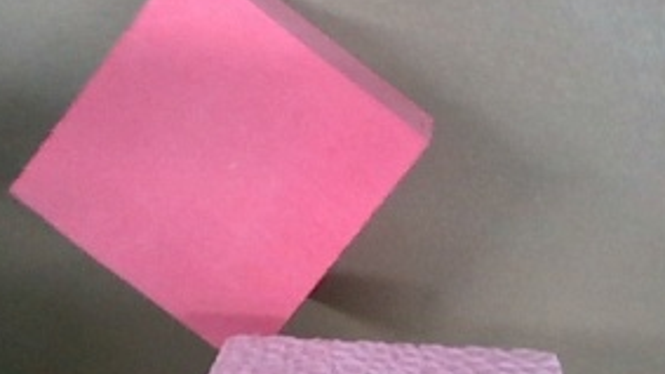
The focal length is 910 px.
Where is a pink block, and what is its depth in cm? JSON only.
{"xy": [229, 149], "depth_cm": 17.6}
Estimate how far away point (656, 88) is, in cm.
23.4
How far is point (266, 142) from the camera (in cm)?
17.6
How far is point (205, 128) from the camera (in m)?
0.176
